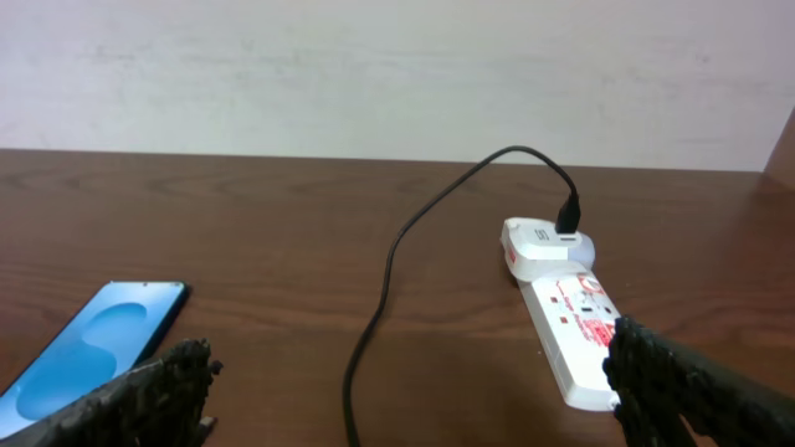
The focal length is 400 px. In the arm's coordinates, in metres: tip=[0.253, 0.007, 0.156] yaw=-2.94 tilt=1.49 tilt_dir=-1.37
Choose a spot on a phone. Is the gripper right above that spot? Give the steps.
Phone: pixel (112, 335)
Where the gripper would land: below the image
Error right in the image: about -0.207 m
Error up in the image: about 0.152 m
Image right, in the arm's axes = (cos(yaw), sin(yaw)) = (cos(-2.94), sin(-2.94)) = (-0.980, -0.200)
Image up, in the arm's axes = (-sin(yaw), cos(yaw)) = (0.200, -0.980)
Move = error right * image right + error up * image up = -0.207 * (-0.980, -0.200) + 0.152 * (0.200, -0.980) = (0.233, -0.108) m
Target = tip + move = (0.253, 0.007) + (0.233, -0.108) = (0.486, -0.101) m
Length of the move = sqrt(0.233^2 + (-0.108)^2) = 0.257 m
Lined up (within 0.02 m)? 0.257 >= 0.02, so no
